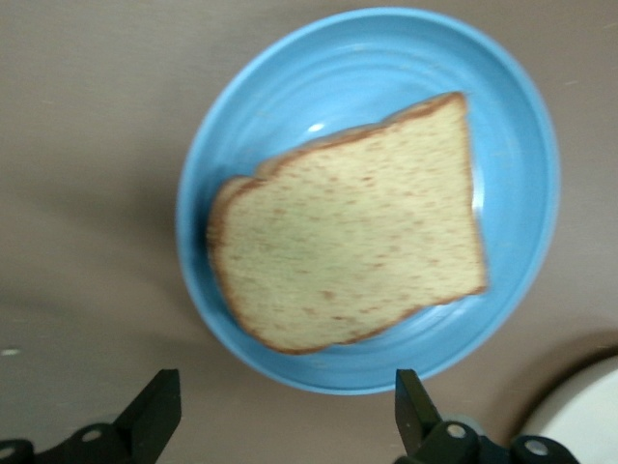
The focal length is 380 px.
To reach the plate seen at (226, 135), the hand has to go left.
The lateral correction needed for the toast is to the right.
Relative to where the jaws point in the wrist view, the toast is 2.6 inches up.
